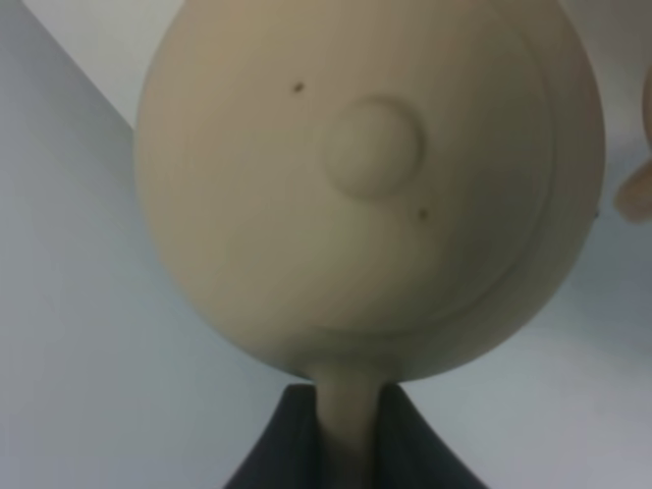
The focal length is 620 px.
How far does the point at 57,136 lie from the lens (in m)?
0.366

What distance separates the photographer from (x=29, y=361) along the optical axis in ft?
1.122

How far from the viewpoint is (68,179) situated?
0.365 m

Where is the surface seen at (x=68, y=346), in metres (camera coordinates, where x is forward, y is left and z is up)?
(0.353, 0.145, -0.059)

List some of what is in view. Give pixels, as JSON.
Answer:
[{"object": "brown teapot", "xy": [256, 204]}, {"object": "round tan ceramic teapot", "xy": [367, 173]}]

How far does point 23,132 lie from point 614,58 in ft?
1.002

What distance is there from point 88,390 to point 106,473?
4.8cm

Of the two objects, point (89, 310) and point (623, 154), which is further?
point (89, 310)

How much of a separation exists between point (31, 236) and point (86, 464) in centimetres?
13.0

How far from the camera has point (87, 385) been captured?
35.5 centimetres

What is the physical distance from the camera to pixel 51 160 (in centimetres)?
36.2

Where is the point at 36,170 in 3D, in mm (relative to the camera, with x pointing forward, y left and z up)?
(357, 165, 41)

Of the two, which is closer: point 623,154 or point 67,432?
point 623,154

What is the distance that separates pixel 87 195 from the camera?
1.215 ft

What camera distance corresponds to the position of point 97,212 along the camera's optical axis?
372mm

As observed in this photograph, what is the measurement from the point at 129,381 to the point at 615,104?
0.294m

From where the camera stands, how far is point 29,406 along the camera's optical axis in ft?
1.113
